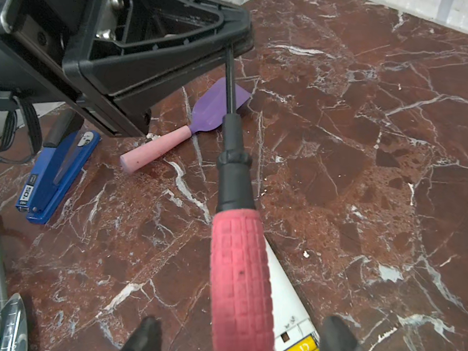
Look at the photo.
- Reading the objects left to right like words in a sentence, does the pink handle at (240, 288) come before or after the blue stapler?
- after
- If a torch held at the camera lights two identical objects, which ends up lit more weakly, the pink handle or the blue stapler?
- the blue stapler
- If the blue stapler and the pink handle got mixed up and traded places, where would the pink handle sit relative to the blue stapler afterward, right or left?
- left
